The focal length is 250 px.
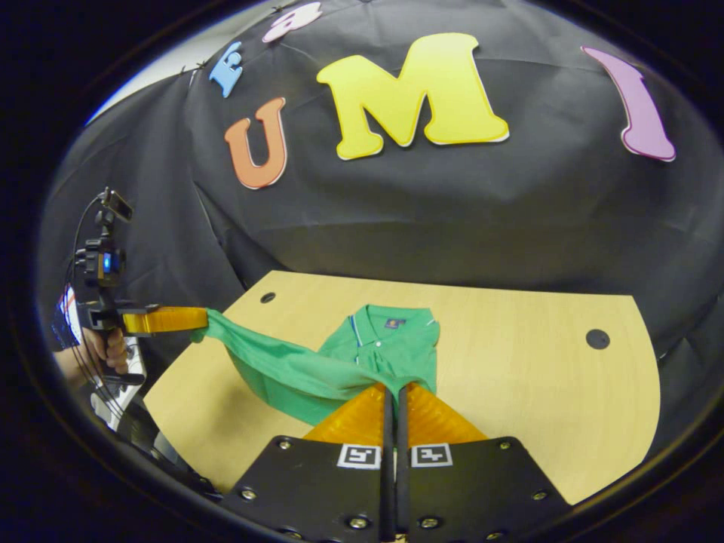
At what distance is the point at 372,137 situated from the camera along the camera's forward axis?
0.414 meters

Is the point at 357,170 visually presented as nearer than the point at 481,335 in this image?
No

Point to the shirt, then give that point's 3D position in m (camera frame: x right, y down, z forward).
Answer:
[392,343], at (0.055, 0.154, 0.435)

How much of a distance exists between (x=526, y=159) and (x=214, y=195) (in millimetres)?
992

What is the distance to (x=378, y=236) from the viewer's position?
0.557 m

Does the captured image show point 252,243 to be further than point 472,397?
Yes

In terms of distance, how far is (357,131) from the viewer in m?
0.421

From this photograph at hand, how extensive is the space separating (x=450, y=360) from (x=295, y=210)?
56.1 centimetres

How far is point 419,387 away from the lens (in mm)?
122

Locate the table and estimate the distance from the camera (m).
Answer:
(550, 377), 0.258 m

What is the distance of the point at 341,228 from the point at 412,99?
0.378 metres

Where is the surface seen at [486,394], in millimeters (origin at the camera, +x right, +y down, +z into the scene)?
(183, 212, 285)

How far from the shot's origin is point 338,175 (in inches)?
19.95

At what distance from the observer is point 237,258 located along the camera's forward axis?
0.928m

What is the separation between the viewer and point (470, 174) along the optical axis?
1.200 feet

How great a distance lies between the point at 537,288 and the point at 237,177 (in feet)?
3.068

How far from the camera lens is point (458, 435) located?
7.1 cm

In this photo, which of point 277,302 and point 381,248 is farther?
point 277,302

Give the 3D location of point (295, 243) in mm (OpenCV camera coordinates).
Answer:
(-205, -98, 716)
